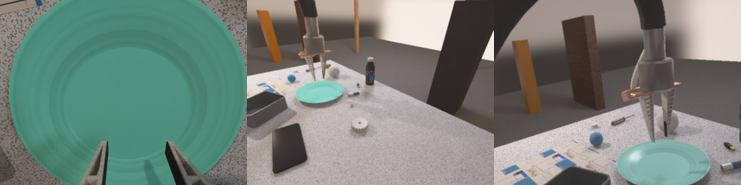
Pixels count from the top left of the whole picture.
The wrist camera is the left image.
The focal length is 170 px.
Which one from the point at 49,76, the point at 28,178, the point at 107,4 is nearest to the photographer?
the point at 107,4

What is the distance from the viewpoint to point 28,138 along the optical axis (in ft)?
0.522

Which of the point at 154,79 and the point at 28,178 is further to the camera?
the point at 28,178

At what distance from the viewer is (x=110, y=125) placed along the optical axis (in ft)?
0.555

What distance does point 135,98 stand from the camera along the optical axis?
0.523ft

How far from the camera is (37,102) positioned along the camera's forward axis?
15.1 centimetres

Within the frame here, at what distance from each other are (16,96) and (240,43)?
20.1cm

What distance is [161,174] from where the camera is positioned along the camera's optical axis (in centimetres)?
18.2

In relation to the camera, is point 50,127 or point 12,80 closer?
point 12,80

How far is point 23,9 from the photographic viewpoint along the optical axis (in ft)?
0.443

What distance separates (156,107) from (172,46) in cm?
5.9

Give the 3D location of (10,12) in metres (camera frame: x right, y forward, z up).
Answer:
(-0.093, 0.136, 0.065)

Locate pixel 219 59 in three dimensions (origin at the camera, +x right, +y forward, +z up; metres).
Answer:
(0.079, 0.137, 0.027)

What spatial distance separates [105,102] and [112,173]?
3.32 inches

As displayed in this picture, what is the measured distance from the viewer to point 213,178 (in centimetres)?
20.2

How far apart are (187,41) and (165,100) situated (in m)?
0.056

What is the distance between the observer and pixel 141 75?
0.151 metres

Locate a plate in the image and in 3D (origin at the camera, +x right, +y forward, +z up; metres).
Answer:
(127, 88), at (0.004, 0.156, 0.004)
